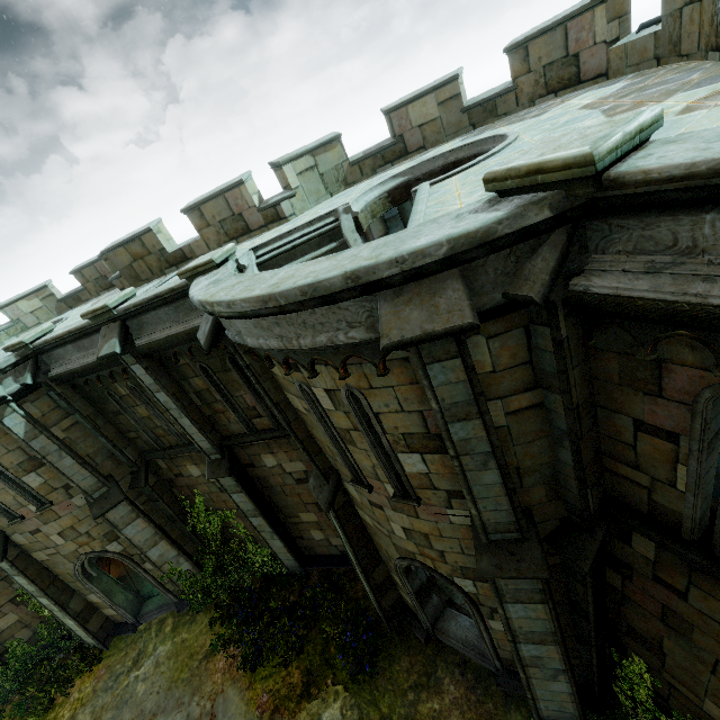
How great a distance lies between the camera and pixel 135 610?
13836 millimetres

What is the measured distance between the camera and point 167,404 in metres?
9.66

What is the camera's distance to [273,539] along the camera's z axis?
1202 centimetres

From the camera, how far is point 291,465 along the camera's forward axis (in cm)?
1066

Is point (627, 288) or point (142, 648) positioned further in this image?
point (142, 648)

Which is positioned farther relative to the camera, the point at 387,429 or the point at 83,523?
the point at 83,523

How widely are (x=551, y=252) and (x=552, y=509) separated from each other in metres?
4.17

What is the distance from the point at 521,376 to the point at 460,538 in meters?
3.61

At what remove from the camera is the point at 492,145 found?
295 inches

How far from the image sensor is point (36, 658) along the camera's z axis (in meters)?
13.7

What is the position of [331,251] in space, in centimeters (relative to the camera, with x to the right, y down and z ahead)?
(-60, -229, 759)

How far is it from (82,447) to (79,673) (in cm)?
884

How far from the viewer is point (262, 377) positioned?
6.50 metres

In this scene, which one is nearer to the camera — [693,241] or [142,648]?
[693,241]

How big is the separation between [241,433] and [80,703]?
11294 millimetres

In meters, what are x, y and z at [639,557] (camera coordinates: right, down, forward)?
(4.06, 2.87, 5.23)

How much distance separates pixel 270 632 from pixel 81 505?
727 centimetres

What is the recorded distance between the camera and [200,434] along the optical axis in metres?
10.2

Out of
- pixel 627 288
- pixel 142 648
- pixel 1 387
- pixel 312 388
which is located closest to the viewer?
pixel 627 288

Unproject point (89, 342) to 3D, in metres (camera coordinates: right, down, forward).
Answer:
(-7.00, -0.45, 9.31)

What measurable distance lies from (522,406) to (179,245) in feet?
37.6

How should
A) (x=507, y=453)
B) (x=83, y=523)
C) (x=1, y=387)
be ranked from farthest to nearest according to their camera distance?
1. (x=83, y=523)
2. (x=1, y=387)
3. (x=507, y=453)

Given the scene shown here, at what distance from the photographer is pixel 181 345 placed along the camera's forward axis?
8.81m
